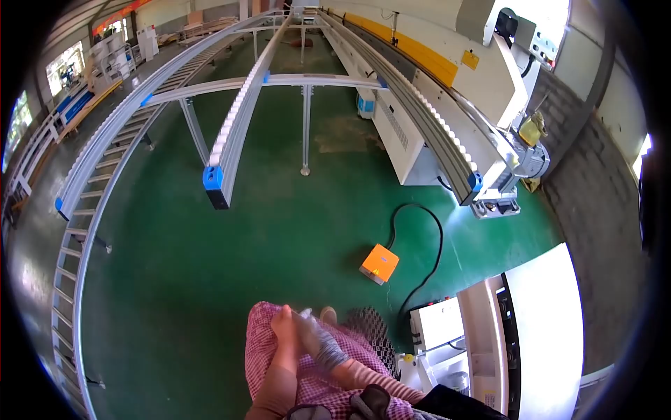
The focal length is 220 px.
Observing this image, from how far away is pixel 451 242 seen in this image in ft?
4.815

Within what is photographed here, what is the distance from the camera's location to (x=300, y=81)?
1.067 meters

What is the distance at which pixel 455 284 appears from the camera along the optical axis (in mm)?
1233

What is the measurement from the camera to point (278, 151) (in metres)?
1.554

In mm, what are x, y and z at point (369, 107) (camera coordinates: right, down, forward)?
(364, -855, 1758)

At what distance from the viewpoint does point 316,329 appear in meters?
0.442

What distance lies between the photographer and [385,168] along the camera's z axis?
1.853 meters

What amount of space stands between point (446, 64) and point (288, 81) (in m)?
0.904

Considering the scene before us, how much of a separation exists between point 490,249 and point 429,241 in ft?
2.113

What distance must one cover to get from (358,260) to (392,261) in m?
0.232

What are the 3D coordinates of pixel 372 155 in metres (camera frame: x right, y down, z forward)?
(0.395, -0.433, 1.889)

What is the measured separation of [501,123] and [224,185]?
104.9 cm

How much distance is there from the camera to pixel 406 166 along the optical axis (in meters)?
1.399

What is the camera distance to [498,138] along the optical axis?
29.11 inches

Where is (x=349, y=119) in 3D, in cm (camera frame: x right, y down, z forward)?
(21.8, -90.8, 218.4)

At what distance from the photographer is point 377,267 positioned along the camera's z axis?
118.8 cm

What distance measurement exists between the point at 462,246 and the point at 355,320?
1250 millimetres
